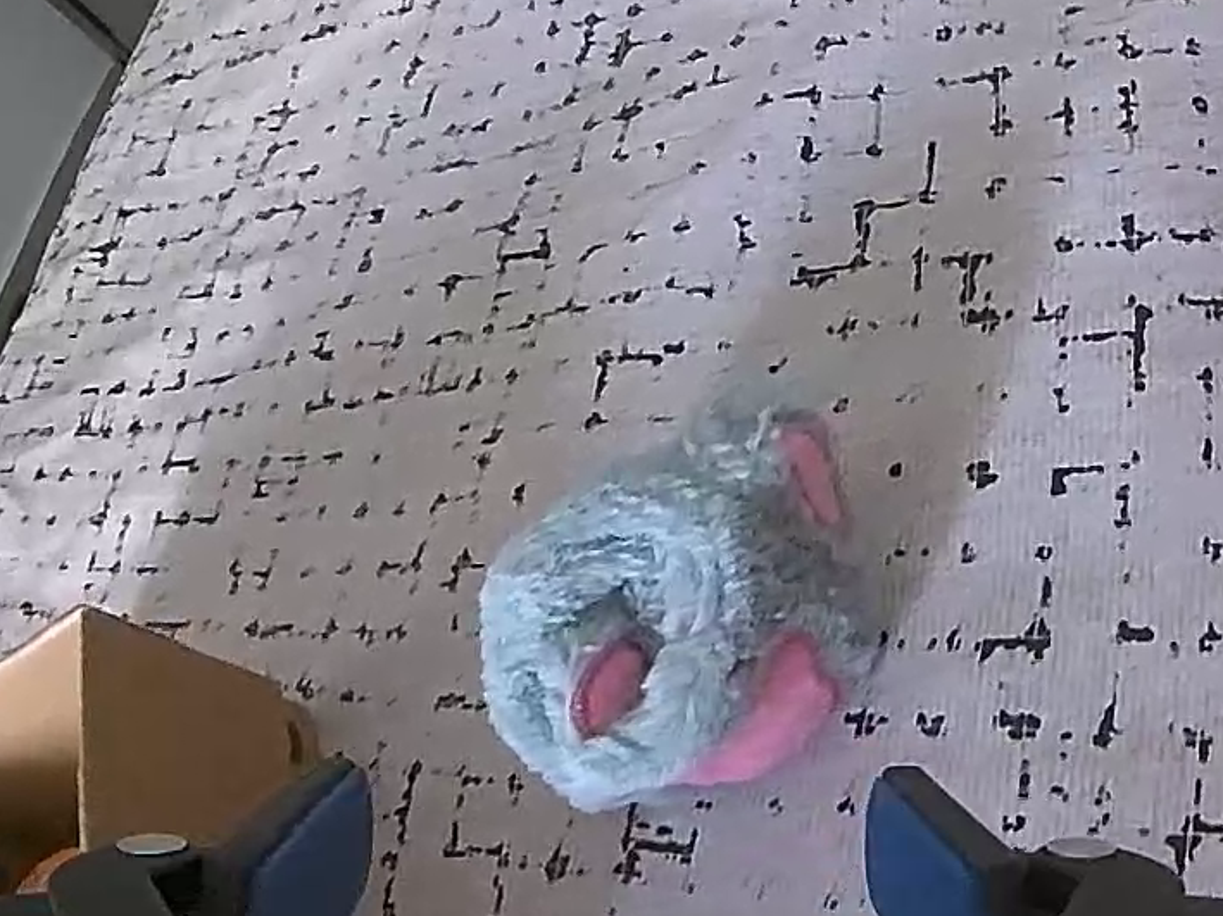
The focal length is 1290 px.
The plush toy has a depth from the camera of 0.26 m.
The distance between the lens and the box is 0.31 m.
The real width of the plush toy is roughly 0.09 m.
